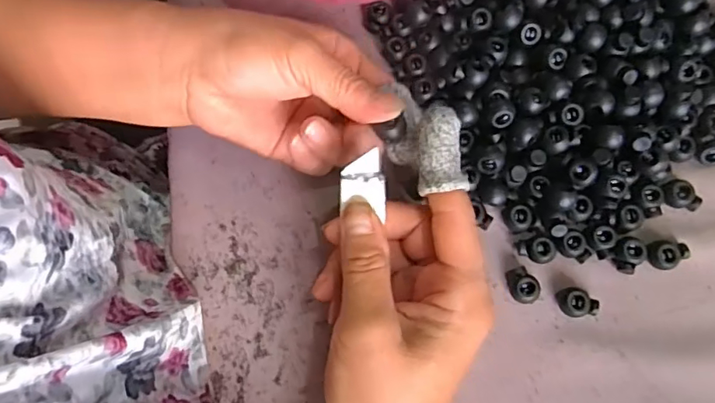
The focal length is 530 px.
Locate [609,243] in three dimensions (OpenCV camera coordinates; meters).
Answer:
(0.134, 0.023, 0.280)

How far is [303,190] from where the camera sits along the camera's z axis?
0.310 m

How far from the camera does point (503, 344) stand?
0.283 metres

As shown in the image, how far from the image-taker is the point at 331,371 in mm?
219

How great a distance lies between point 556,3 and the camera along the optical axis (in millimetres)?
304

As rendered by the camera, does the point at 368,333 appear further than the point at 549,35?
No

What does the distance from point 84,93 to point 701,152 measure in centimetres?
33.2

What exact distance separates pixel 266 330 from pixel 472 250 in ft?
0.428

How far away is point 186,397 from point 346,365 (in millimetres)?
97

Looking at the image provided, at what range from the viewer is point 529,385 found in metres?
0.278

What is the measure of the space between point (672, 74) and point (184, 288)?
0.964 feet

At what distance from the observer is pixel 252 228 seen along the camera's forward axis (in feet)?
1.006

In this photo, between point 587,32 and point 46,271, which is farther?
point 587,32

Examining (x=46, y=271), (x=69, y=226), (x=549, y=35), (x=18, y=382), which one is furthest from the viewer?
(x=549, y=35)

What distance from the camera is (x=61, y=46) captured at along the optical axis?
26.6 centimetres

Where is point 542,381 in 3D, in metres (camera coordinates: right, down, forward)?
(0.097, 0.095, 0.278)

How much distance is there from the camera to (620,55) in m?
0.289

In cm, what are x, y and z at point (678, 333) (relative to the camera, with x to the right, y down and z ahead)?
(16.9, 6.9, 27.7)

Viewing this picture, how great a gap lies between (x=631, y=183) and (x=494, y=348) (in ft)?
0.386

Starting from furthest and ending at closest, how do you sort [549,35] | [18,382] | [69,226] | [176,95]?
[549,35], [176,95], [69,226], [18,382]

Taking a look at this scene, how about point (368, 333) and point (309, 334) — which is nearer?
point (368, 333)

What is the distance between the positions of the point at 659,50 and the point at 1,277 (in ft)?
1.091

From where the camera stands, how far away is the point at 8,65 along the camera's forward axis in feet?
0.885
